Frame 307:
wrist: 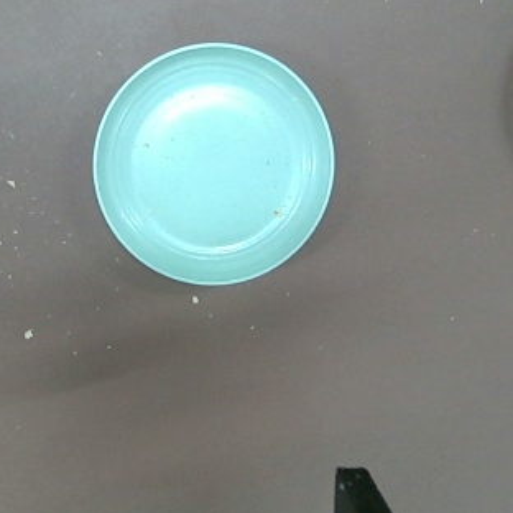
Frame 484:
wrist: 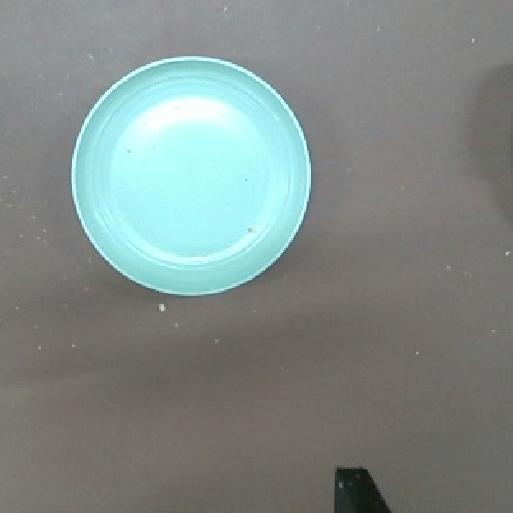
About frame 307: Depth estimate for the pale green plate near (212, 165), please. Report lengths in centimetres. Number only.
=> 54.1
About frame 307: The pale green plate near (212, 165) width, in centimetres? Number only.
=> 20.0
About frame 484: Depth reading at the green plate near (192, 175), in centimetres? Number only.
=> 54.7
